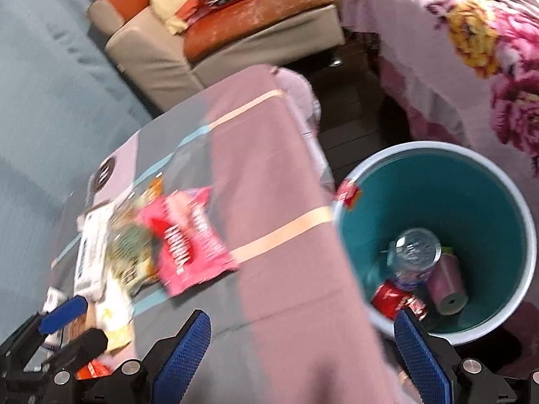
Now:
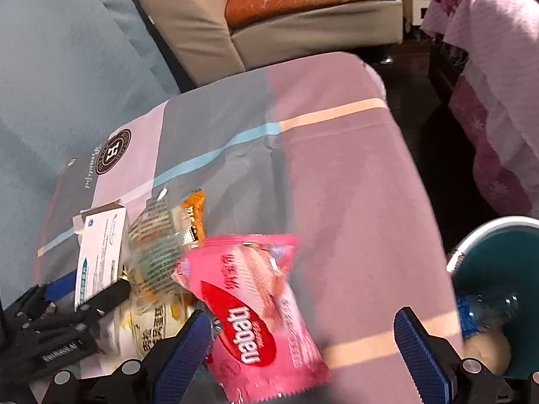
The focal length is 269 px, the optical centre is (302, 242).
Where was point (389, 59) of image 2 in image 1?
[337, 61]
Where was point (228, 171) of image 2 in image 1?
[177, 164]
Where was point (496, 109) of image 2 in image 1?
[409, 74]
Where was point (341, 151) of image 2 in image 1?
[245, 131]
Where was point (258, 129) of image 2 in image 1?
[196, 132]
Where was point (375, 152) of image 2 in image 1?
[266, 125]
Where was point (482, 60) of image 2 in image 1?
[388, 36]
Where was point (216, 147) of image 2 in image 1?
[171, 152]
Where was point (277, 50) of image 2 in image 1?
hidden
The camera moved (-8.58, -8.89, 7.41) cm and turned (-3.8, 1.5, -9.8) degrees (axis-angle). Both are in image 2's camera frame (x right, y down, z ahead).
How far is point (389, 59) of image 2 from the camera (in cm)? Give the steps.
Same point in image 1: (337, 61)
Lens distortion: too large to triangulate
Estimated depth ≈ 94.3 cm
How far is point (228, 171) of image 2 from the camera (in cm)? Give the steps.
Same point in image 1: (177, 164)
Lens distortion: too large to triangulate
Estimated depth ≈ 23.7 cm
